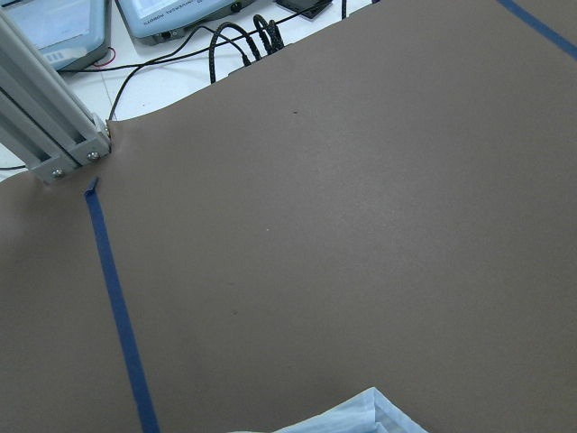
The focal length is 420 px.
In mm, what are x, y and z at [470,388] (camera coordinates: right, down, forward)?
(100, 96, 232)

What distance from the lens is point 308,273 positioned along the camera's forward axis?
0.283 m

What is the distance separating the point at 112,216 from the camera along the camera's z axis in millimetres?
339

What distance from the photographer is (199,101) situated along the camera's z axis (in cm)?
38.5

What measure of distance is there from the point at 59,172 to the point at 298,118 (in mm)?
210

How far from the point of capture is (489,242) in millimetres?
270

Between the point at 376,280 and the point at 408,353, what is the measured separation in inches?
1.93

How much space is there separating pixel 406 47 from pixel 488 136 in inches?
4.64

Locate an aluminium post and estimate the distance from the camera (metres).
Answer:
(54,135), 0.331 metres

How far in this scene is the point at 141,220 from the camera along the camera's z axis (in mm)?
331

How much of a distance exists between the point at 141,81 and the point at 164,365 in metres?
0.441

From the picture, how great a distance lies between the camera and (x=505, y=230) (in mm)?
272

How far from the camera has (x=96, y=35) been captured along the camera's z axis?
604 millimetres

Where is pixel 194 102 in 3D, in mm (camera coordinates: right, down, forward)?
(-88, -104, 385)

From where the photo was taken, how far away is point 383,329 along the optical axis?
256 mm

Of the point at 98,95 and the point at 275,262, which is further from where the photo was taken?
the point at 98,95

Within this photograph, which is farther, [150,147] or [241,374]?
[150,147]
